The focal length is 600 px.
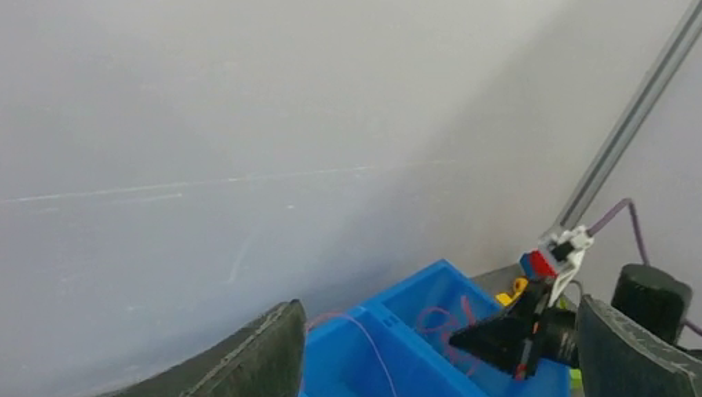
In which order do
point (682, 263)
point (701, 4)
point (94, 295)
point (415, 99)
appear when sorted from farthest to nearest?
point (682, 263) → point (701, 4) → point (415, 99) → point (94, 295)

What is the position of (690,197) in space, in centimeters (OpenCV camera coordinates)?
(52.5, -0.3, 85.2)

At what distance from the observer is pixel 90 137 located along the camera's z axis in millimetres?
444

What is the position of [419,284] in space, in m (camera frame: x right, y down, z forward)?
(0.085, 0.105, 0.713)

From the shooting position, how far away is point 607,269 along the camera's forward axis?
38.23 inches

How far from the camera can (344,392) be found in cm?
67.4

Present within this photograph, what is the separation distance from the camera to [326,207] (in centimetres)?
63.8

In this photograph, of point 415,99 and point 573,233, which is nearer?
point 573,233

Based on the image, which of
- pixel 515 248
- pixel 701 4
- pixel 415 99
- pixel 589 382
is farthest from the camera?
pixel 515 248

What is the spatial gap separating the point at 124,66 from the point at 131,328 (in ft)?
0.872

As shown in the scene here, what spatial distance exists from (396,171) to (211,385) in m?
0.582

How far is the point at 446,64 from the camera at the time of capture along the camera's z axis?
23.84 inches

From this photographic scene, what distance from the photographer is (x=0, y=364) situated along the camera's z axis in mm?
520

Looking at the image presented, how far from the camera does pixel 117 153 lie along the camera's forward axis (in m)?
0.463

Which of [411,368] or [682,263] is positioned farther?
[682,263]

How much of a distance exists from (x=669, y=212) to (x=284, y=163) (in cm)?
64.8

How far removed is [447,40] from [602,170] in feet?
1.632

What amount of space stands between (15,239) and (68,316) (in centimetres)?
10.0

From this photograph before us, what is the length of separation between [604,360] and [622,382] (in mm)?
12

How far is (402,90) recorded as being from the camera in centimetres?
59.3

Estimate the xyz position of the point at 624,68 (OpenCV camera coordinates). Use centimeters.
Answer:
(39.4, -19.0, 81.9)

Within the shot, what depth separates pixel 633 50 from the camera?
80.6 centimetres
